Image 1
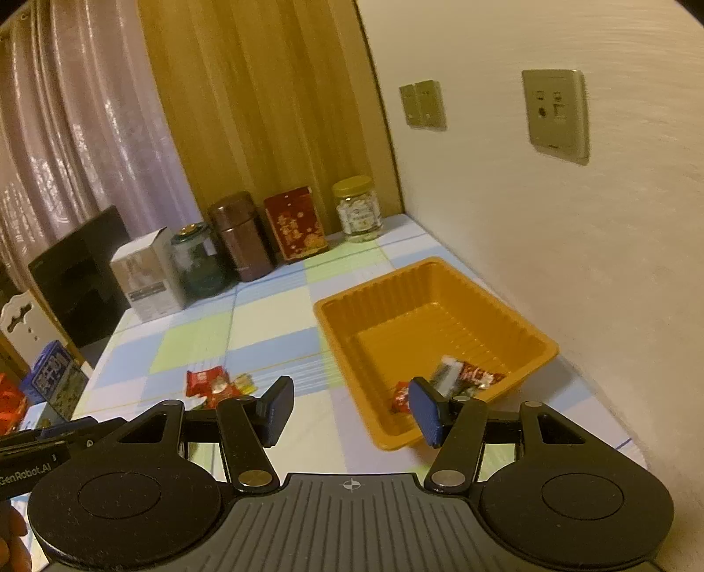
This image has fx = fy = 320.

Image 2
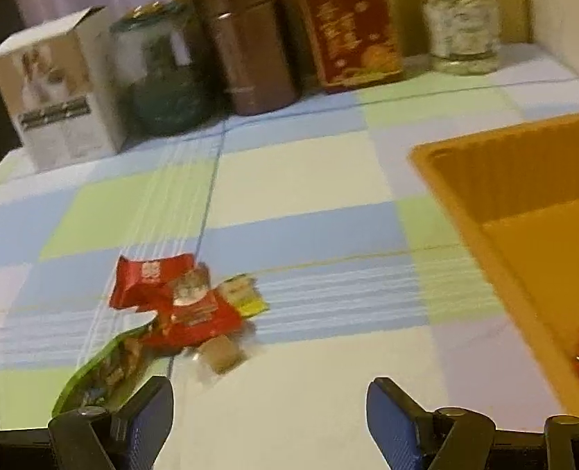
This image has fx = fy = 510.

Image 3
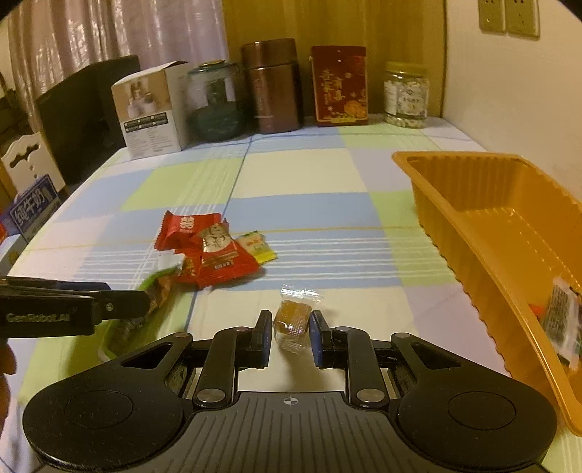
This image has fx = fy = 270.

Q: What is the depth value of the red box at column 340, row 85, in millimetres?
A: ~443 millimeters.
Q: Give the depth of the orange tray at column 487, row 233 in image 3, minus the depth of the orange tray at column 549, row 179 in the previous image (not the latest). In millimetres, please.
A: -136 millimeters.
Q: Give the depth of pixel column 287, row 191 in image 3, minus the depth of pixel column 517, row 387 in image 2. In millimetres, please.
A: 69 millimeters.
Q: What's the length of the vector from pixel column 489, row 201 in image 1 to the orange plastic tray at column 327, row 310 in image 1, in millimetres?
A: ~287 millimeters.
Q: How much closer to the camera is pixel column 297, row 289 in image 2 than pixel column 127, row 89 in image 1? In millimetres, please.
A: 719 millimeters.
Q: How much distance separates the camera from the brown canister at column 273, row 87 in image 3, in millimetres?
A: ~447 millimeters.
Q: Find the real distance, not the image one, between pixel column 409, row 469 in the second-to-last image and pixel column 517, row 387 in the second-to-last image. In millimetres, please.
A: ~201 millimeters.
